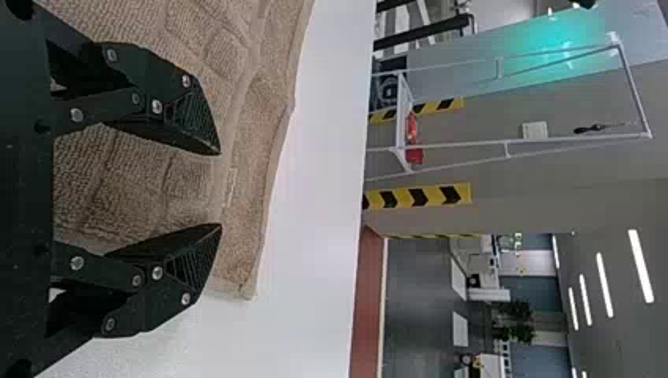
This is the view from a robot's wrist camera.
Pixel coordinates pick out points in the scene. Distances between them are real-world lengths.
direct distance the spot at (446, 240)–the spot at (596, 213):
4.099m
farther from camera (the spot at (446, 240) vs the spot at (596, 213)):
the spot at (446, 240)
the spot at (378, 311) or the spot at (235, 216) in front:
the spot at (235, 216)
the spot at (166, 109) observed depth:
0.149m
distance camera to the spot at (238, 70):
0.238m
